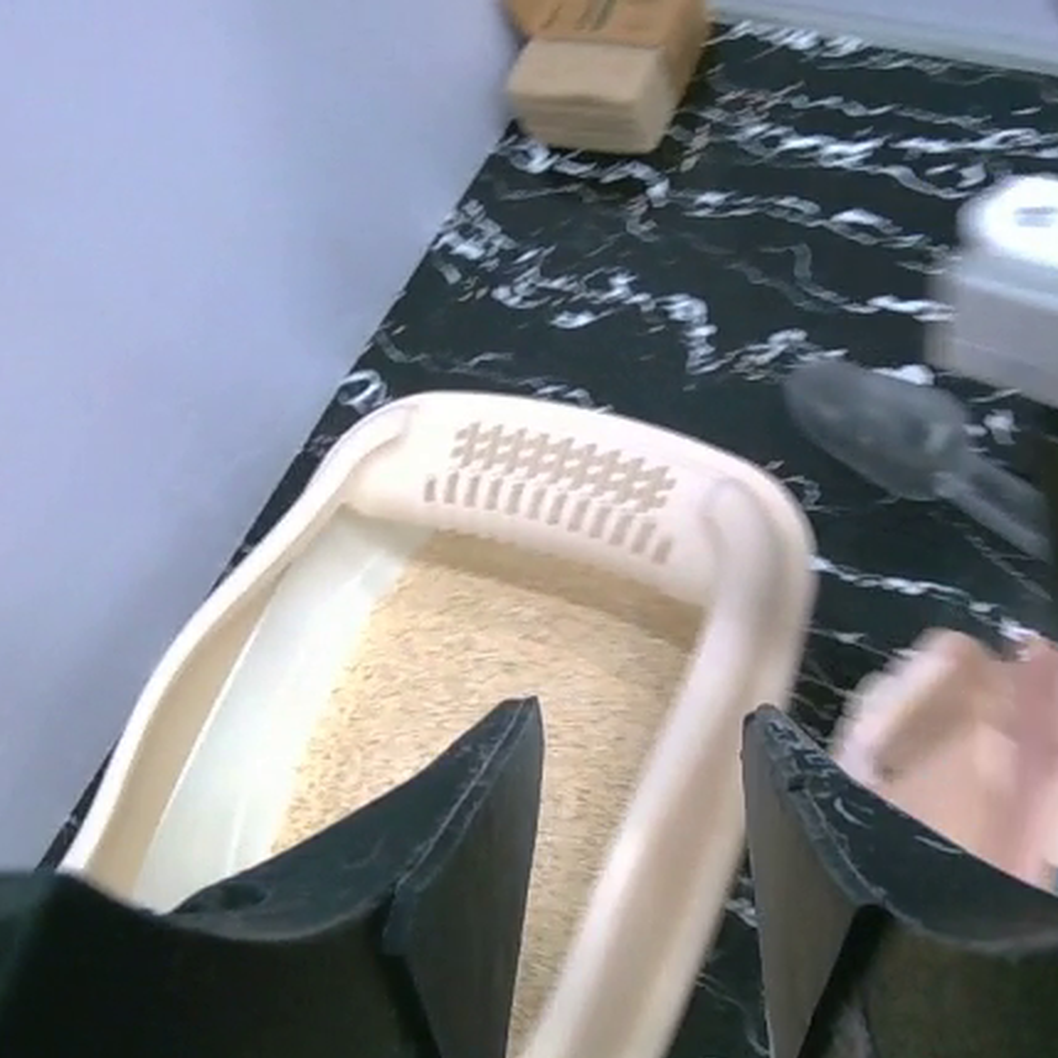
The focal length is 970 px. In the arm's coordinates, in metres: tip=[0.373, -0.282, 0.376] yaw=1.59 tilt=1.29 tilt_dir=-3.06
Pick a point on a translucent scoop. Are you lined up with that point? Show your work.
Translucent scoop: pixel (901, 432)
Spot straight below the gripper: (794, 935)
Error right in the image ~ 0.076 m
Error up in the image ~ 0.262 m
Image right, in the arm's axes = (cos(yaw), sin(yaw)) = (cos(1.59), sin(1.59)) = (-0.019, 1.000)
Image up, in the arm's axes = (-sin(yaw), cos(yaw)) = (-1.000, -0.019)
Move = error right * image right + error up * image up = 0.076 * (-0.019, 1.000) + 0.262 * (-1.000, -0.019) = (-0.263, 0.071) m
Goal = tip + move = (0.373, -0.282) + (-0.263, 0.071) = (0.110, -0.211) m
Length of the move = sqrt((-0.263)**2 + 0.071**2) = 0.272 m
Lined up (within 0.02 m)? 0.272 >= 0.02, so no
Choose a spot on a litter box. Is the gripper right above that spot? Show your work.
Litter box: pixel (627, 504)
Spot straight below the gripper: (794, 935)
Error right in the image ~ -0.063 m
Error up in the image ~ 0.192 m
Image right, in the arm's axes = (cos(yaw), sin(yaw)) = (cos(1.59), sin(1.59)) = (-0.019, 1.000)
Image up, in the arm's axes = (-sin(yaw), cos(yaw)) = (-1.000, -0.019)
Move = error right * image right + error up * image up = -0.063 * (-0.019, 1.000) + 0.192 * (-1.000, -0.019) = (-0.191, -0.067) m
Goal = tip + move = (0.373, -0.282) + (-0.191, -0.067) = (0.182, -0.349) m
Length of the move = sqrt((-0.191)**2 + (-0.067)**2) = 0.202 m
Lined up (within 0.02 m)? 0.202 >= 0.02, so no
